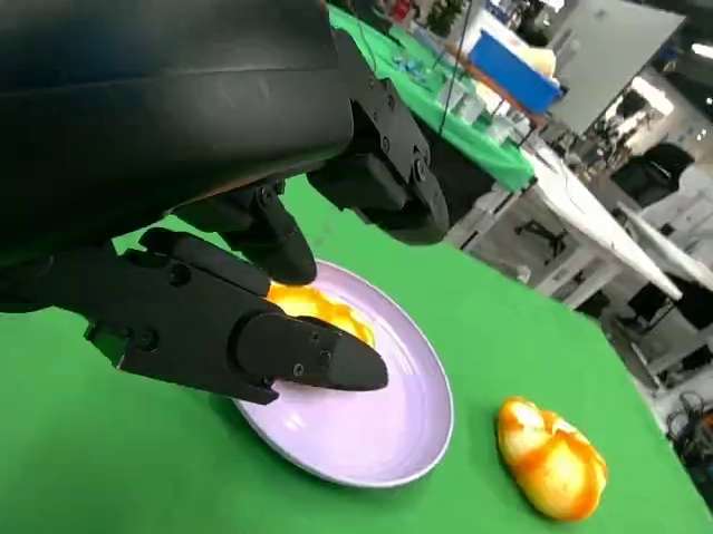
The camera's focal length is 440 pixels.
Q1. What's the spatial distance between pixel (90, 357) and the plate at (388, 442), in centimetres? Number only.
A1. 19.8

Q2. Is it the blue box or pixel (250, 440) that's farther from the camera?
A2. blue box

